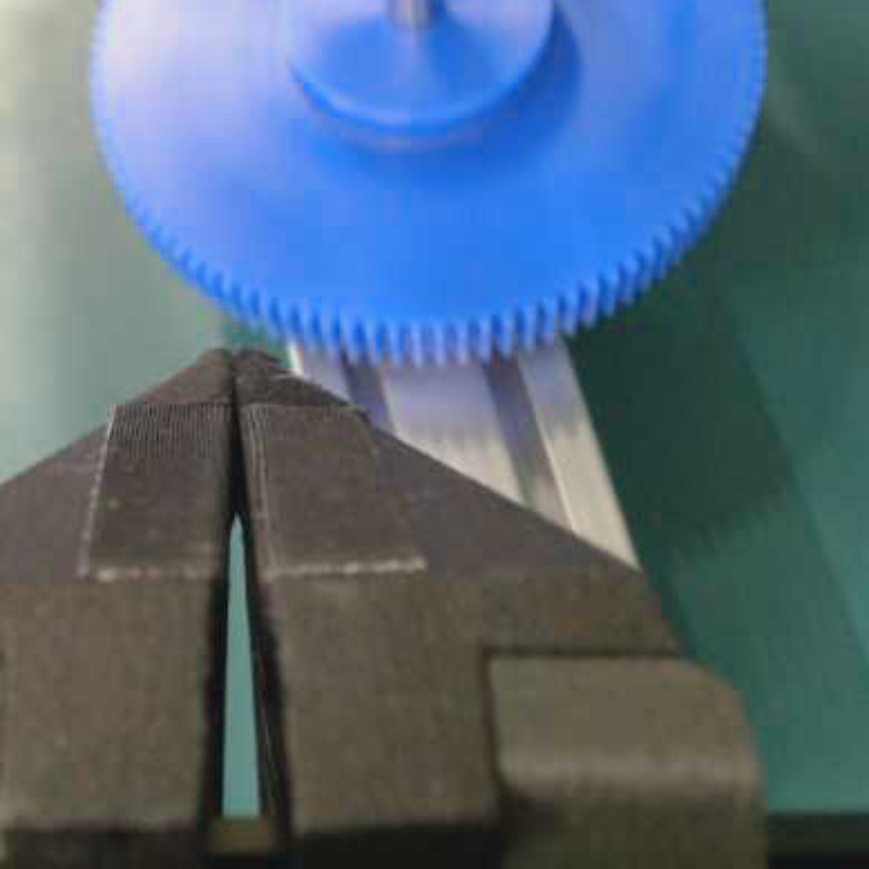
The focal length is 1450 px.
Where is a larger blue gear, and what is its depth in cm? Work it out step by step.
Location: (383, 193)
Edges: (92, 80), (762, 80)
Apparent span = 762 - 92 = 670 px
Physical span: about 14.4 cm
Distance from the camera = focal length * physical span / apparent span = 1450 * 14.4 / 670 = 31.2 cm
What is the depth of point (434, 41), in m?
0.307
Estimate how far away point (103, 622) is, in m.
0.089
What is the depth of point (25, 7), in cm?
41.6
